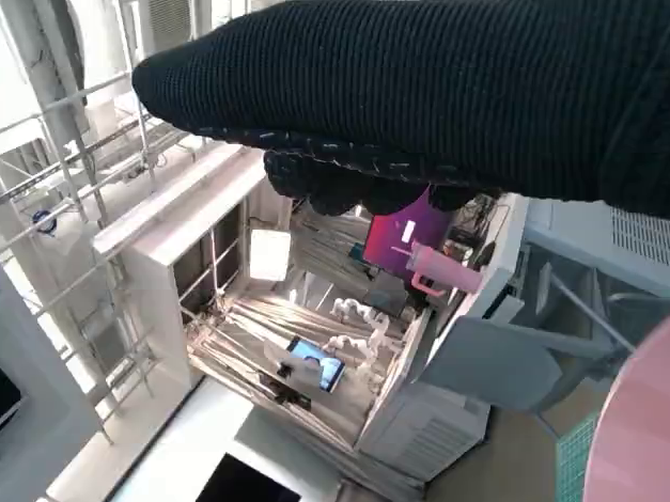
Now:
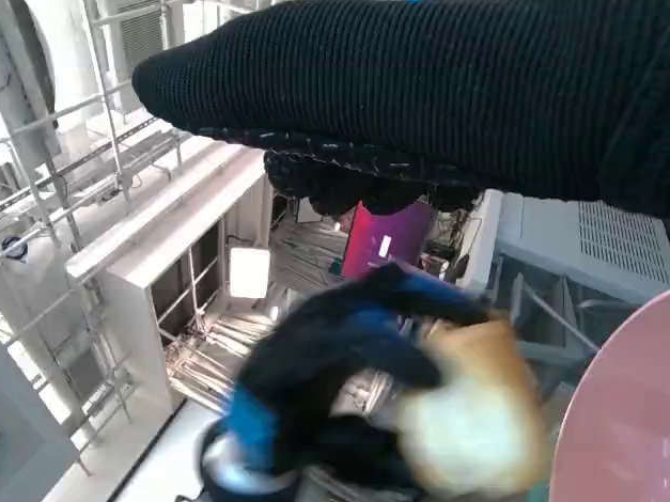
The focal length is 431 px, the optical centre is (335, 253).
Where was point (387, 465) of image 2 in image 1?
moved
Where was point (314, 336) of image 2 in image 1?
moved
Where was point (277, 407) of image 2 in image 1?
moved
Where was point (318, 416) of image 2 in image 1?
moved
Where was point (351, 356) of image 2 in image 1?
moved
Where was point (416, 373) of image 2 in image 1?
moved
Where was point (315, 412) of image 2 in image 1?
moved
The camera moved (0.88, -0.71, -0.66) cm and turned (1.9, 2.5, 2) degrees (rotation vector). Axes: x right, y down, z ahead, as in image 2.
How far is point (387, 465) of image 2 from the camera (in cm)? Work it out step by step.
Match in image 1: it moved, so can't triangulate
Depth ≈ 19.3 cm
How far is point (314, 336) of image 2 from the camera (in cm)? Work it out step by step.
Match in image 1: it moved, so can't triangulate
Depth ≈ 17.8 cm
